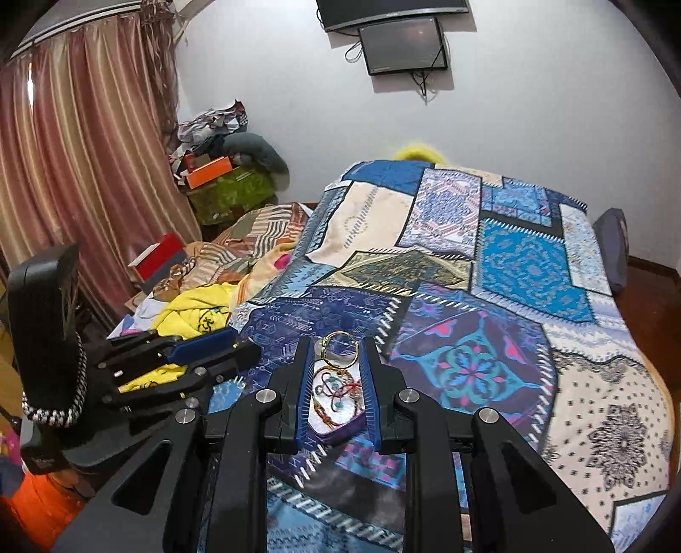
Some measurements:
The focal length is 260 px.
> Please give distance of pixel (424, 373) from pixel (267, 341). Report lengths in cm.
20.0
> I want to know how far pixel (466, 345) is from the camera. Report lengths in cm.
25.4
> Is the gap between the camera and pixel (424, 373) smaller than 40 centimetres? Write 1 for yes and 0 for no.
1
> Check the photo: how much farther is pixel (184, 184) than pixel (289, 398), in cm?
136.7
